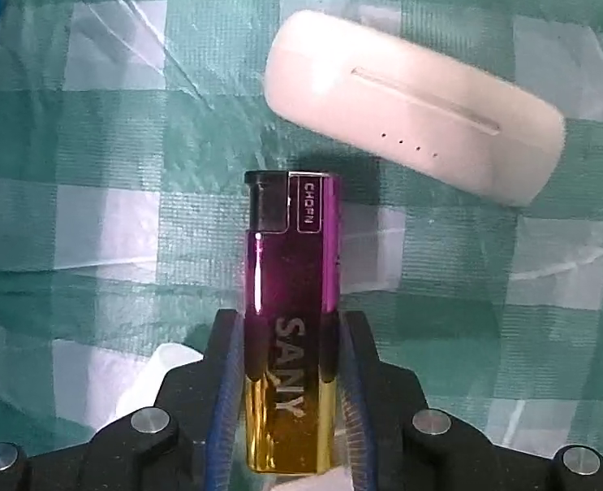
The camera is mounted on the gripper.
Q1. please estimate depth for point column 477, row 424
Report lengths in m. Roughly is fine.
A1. 0.14 metres

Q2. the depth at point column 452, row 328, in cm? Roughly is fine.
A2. 14 centimetres

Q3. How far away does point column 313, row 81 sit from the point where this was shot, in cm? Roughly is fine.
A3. 10 centimetres

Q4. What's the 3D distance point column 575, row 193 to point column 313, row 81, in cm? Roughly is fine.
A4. 9 centimetres

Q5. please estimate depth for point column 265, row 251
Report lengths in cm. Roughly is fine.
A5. 11 centimetres

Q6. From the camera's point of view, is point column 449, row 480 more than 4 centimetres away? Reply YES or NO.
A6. YES

